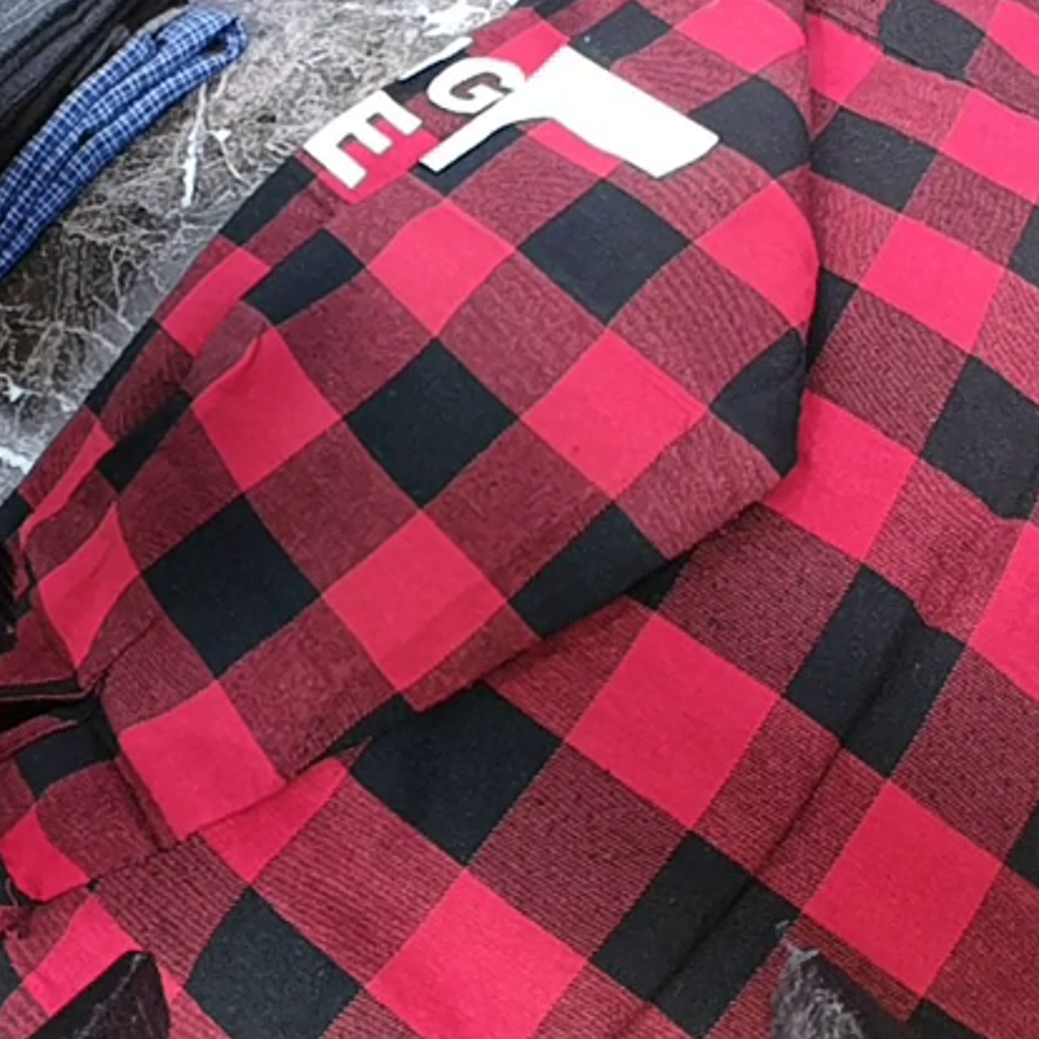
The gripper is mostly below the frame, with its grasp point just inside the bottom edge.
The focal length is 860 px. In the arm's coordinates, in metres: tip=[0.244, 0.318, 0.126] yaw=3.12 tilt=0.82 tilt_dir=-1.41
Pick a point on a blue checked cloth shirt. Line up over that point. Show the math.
Blue checked cloth shirt: at (179, 56)
Going straight down, the gripper lands at: (555, 939)
Offset right in the picture ~ -0.153 m
Offset up in the picture ~ 0.350 m
Picture right, in the arm's axes = (cos(yaw), sin(yaw)) = (cos(3.12), sin(3.12)) = (-1.000, 0.022)
Picture up, in the arm's axes = (-sin(yaw), cos(yaw)) = (-0.022, -1.000)
Move = offset right * picture right + offset up * picture up = -0.153 * (-1.000, 0.022) + 0.350 * (-0.022, -1.000) = (0.145, -0.353) m
Target = tip + move = (0.244, 0.318) + (0.145, -0.353) = (0.389, -0.035) m
Length of the move = sqrt(0.145**2 + (-0.353)**2) = 0.382 m
Lined up to begin with (within 0.02 m)? 0.382 >= 0.02, so no
